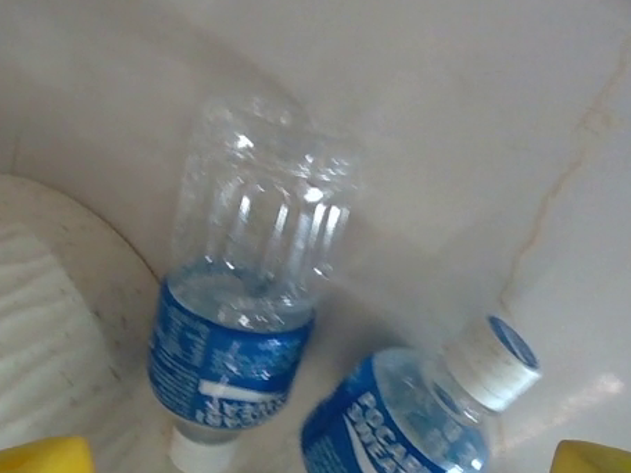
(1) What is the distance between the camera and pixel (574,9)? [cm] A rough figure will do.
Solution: around 19 cm
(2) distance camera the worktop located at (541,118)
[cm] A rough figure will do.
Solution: around 20 cm
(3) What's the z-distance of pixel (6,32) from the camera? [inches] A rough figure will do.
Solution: around 10 in
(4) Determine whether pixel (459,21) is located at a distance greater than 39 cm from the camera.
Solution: no
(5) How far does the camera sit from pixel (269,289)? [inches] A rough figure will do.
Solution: around 8 in
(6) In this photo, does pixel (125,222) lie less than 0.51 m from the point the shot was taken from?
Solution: yes
